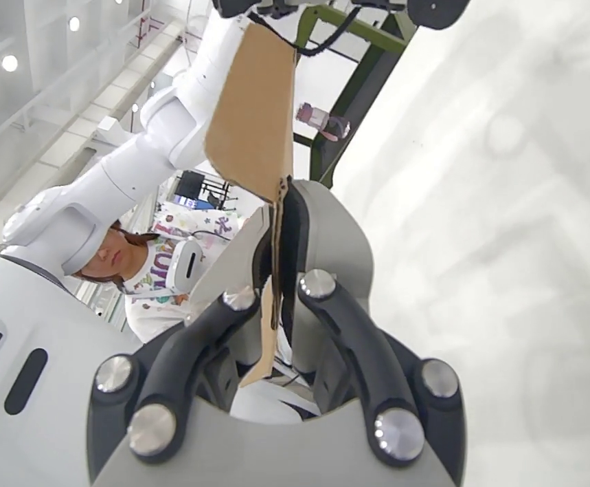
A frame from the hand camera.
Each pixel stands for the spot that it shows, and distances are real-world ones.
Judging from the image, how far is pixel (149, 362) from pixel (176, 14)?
8.755 meters
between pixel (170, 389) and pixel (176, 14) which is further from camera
pixel (176, 14)
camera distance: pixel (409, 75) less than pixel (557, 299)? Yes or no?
no
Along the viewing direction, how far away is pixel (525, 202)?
0.277 meters
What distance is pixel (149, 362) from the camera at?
0.075 meters
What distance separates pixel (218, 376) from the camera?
0.081 meters
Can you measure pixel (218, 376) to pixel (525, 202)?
0.300 meters
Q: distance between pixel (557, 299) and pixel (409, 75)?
0.413 meters
